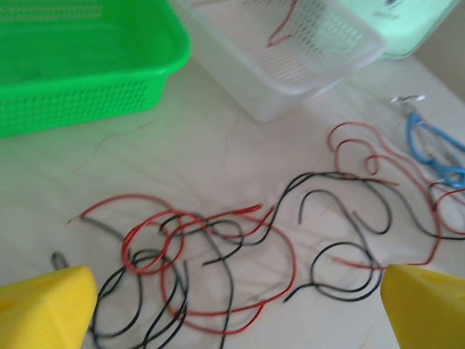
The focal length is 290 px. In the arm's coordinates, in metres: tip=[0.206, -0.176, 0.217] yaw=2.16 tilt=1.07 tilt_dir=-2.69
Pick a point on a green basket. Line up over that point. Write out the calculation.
Green basket: pixel (81, 61)
Going straight down, the gripper lands at: (184, 337)
Error right in the image ≈ -0.181 m
Error up in the image ≈ 0.342 m
Image right, in the arm's axes = (cos(yaw), sin(yaw)) = (cos(2.16), sin(2.16)) = (-0.556, 0.831)
Image up, in the arm's axes = (-sin(yaw), cos(yaw)) = (-0.831, -0.556)
Move = error right × image right + error up × image up = -0.181 × (-0.556, 0.831) + 0.342 × (-0.831, -0.556) = (-0.184, -0.341) m
New position = tip + move = (0.206, -0.176) + (-0.184, -0.341) = (0.022, -0.517) m
Length of the move = √((-0.184)² + (-0.341)²) = 0.387 m
Lined up to begin with (within 0.02 m)? 0.387 ≥ 0.02, so no
